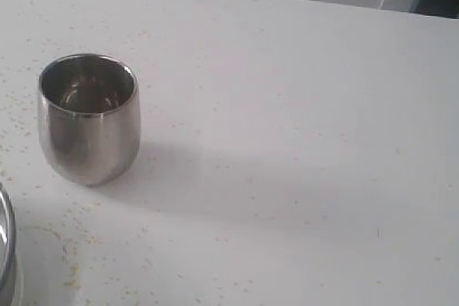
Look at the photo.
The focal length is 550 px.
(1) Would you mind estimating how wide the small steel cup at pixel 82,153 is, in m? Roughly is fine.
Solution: Probably around 0.07 m.
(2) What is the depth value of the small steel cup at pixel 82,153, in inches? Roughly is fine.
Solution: 15 in.
